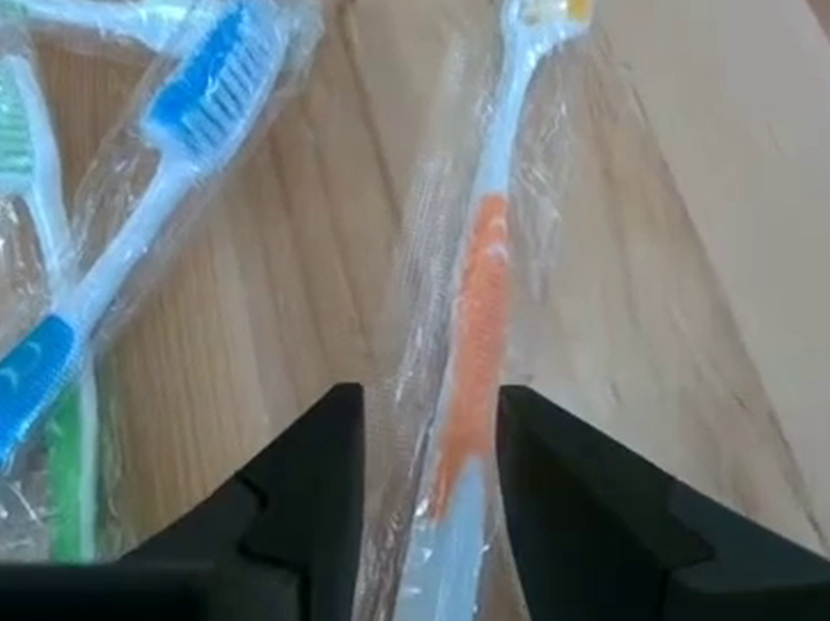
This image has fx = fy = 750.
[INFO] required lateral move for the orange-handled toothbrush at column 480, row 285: Right
